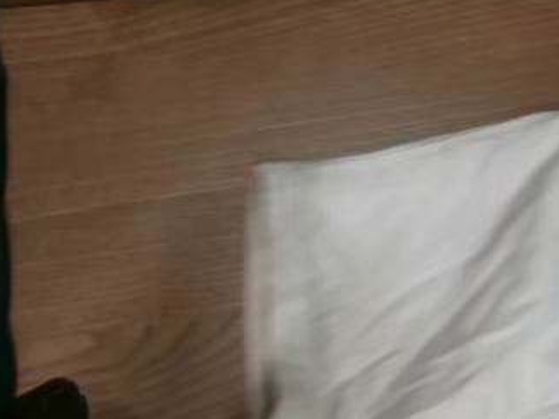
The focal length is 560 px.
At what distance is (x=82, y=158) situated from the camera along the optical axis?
0.440 m

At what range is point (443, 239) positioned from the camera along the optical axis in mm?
424

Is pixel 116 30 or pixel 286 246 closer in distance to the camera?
pixel 286 246

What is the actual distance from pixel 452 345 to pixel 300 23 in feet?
0.923

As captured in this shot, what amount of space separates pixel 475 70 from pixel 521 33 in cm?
5.6

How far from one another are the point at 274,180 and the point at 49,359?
0.201 m

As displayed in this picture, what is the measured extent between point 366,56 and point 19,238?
29.4 cm

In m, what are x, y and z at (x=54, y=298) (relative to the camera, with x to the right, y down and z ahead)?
(-0.157, 0.063, 0.421)

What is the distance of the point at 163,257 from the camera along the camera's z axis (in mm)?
425

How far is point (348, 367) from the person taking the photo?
407mm

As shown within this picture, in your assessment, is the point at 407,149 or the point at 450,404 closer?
the point at 450,404

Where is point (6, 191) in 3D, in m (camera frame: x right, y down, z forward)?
(-0.195, -0.013, 0.436)

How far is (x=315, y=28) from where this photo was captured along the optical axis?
0.458 meters

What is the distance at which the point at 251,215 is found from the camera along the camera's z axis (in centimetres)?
43.0

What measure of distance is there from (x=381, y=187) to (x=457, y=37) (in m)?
0.147

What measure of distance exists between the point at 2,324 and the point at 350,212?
0.255 meters

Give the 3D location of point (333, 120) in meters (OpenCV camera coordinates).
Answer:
(0.043, -0.070, 0.443)

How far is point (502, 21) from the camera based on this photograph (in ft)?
1.501

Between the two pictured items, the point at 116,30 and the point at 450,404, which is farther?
the point at 116,30

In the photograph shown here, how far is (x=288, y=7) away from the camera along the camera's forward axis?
462mm

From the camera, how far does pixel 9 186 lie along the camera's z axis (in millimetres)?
437
